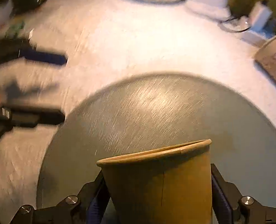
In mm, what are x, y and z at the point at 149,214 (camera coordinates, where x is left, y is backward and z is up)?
(-4, -71, -49)

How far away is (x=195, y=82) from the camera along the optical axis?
206mm

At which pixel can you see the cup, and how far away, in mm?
(161, 204), 69 mm

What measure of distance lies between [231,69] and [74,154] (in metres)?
0.242

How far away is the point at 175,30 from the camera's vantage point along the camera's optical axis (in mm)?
264

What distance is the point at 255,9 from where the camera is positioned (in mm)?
250

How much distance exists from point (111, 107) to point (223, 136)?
126 millimetres

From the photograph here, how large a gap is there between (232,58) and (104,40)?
210 millimetres

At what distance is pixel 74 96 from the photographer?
187mm

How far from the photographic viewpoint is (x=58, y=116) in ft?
0.377

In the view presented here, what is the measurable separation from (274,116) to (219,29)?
205 mm

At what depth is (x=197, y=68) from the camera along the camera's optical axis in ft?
0.727

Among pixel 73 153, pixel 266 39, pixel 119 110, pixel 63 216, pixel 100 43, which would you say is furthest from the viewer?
pixel 266 39

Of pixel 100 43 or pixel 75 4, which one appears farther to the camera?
pixel 75 4

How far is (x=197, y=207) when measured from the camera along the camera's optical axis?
7.2 centimetres

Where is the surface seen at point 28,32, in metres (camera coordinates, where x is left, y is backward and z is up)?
(0.211, -0.245, 0.150)

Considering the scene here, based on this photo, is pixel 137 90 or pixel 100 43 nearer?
pixel 137 90

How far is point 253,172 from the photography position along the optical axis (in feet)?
0.485

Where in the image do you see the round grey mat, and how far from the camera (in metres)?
(161, 112), 0.181 metres
